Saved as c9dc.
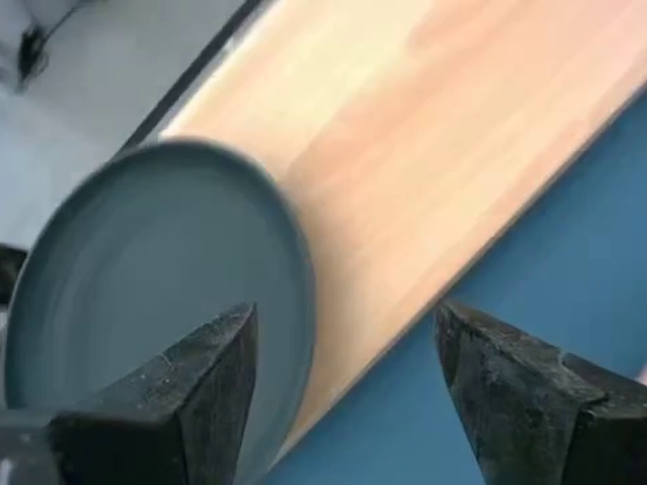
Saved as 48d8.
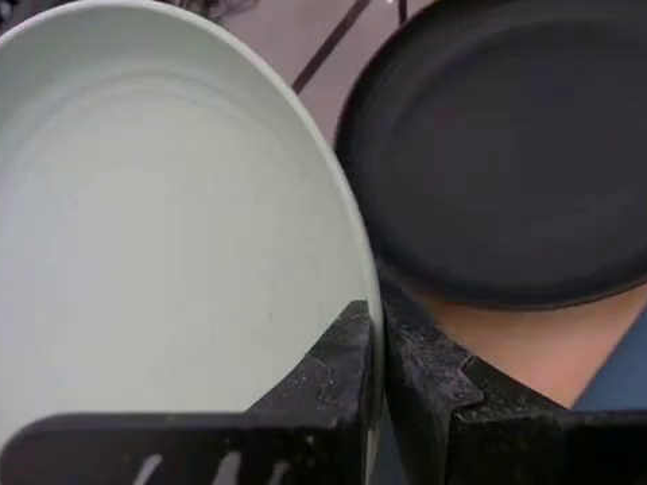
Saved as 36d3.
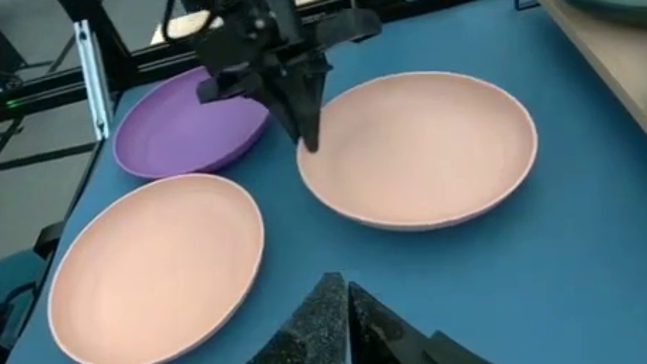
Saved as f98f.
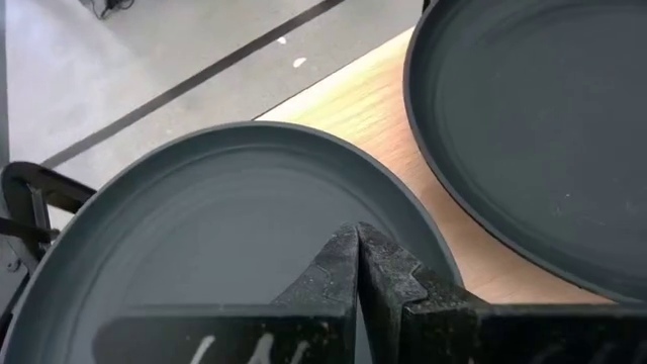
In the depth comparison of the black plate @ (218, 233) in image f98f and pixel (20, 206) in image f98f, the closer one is the black plate @ (218, 233) in image f98f.
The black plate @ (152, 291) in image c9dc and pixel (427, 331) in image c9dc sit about 5.8 inches from each other.
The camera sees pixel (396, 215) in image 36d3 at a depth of 14.5 inches.
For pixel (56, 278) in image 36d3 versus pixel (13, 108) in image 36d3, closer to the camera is pixel (56, 278) in image 36d3.
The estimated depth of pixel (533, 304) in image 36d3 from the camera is 12.0 inches.
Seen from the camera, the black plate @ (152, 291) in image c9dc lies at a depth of 9.3 inches.
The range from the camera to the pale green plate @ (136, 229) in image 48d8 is 6.2 inches.
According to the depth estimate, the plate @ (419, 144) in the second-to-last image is 16.5 inches from the camera.
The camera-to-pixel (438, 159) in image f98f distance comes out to 5.7 inches.
